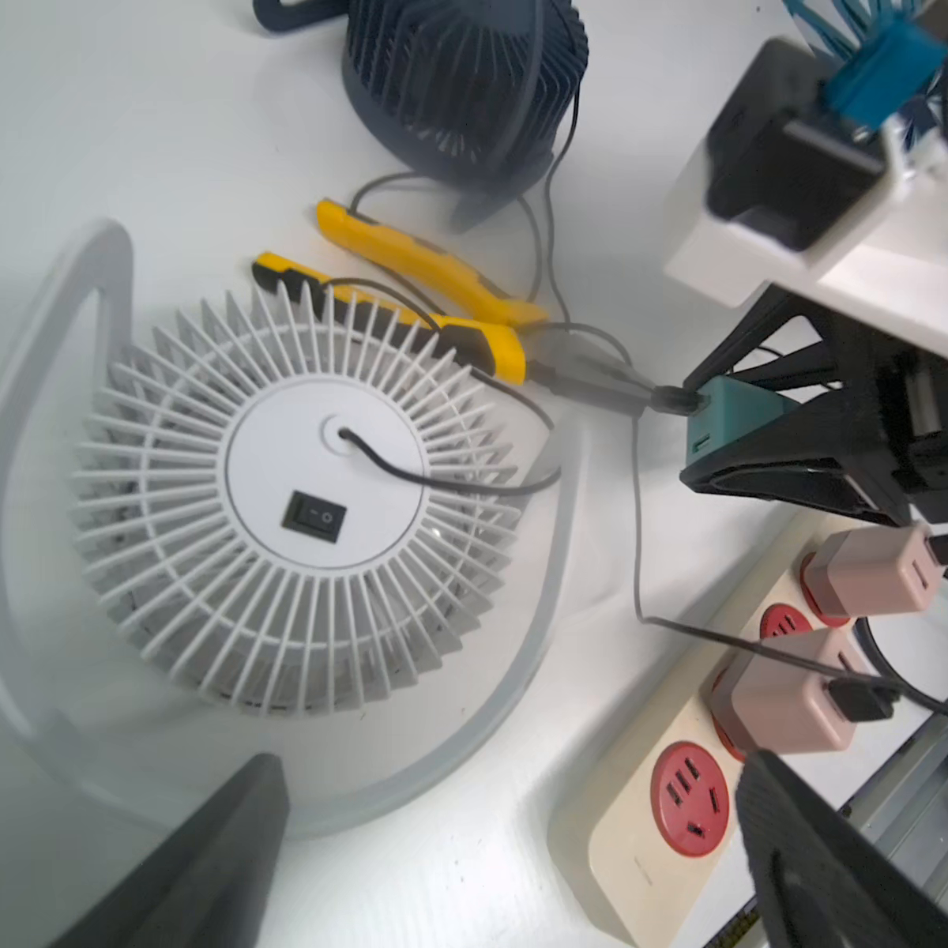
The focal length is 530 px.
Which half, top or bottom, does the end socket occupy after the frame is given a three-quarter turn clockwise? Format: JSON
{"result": "top"}
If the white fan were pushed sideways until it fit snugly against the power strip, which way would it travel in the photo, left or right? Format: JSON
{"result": "right"}
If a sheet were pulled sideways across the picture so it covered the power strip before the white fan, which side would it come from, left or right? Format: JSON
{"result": "right"}
